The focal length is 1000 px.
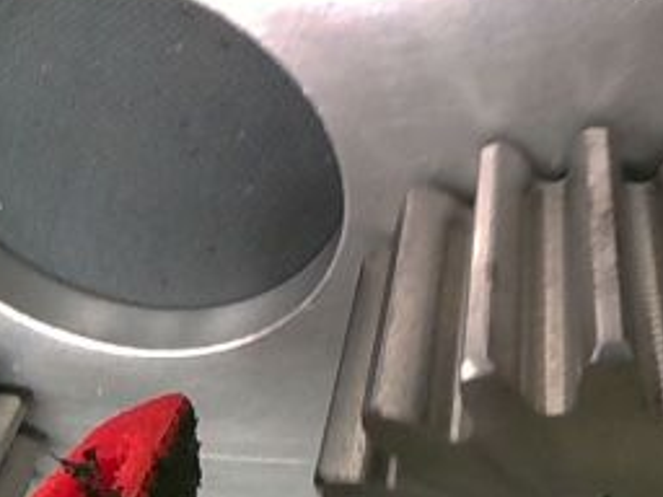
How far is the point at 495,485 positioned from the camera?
0.081 m

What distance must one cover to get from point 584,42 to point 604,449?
36 mm

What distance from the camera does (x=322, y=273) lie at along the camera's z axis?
0.112 metres

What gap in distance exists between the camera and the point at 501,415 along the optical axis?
0.076m

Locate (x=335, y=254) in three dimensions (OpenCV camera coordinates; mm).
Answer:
(1, 1, 109)

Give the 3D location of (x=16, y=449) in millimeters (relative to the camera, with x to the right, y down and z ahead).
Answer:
(-38, 24, 130)

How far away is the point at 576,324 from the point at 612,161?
0.020 meters

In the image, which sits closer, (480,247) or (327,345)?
(480,247)

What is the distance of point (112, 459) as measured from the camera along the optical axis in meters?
0.082

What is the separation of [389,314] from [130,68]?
39 millimetres

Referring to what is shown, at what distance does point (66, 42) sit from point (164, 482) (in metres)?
0.047

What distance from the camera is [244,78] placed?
10.2 centimetres

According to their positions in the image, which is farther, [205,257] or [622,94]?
[205,257]

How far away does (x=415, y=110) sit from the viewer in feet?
0.310

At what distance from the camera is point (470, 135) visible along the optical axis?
0.095 m

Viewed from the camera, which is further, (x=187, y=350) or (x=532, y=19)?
(x=187, y=350)

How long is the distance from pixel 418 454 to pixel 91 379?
58 mm

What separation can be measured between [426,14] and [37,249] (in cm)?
5.8

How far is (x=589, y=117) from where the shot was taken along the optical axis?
0.092 meters

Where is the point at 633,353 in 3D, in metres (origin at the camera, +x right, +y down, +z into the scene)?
(0.023, 0.008, 0.074)

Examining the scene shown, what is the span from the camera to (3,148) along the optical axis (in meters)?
0.113
